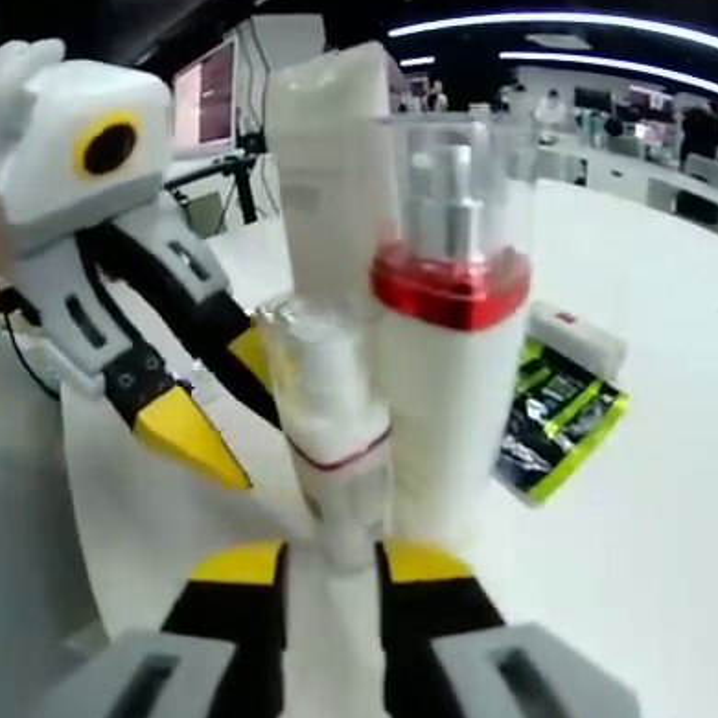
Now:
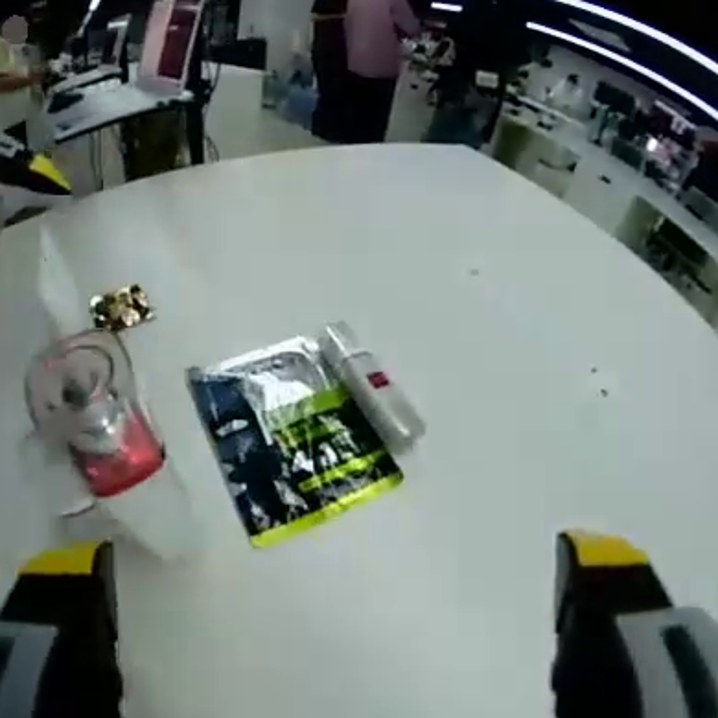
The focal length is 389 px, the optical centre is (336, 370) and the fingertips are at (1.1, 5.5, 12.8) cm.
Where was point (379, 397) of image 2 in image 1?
[577, 331]
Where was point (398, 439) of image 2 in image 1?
[610, 362]
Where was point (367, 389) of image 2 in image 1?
[562, 328]
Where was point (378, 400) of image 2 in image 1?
[577, 334]
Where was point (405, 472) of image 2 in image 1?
[626, 392]
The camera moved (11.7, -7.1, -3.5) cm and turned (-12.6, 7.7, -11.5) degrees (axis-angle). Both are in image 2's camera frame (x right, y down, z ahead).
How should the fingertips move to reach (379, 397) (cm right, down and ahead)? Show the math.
Same point in image 1: (577, 331)
Lens distortion: too large to triangulate
Depth ≈ 28.7 cm
Right of the camera = (x - centre x) × depth / focal length = (379 - 336) × 28.7 / 389 = 3.2 cm
Down from the camera = (y - centre y) × depth / focal length = (397 - 370) × 28.7 / 389 = 2.0 cm
Offset = (right, down, depth) - fingertips = (3.2, 2.0, 28.7) - (1.1, 5.5, 12.8) = (2.1, -3.5, 15.9) cm
Would the fingertips close on that exact spot? no
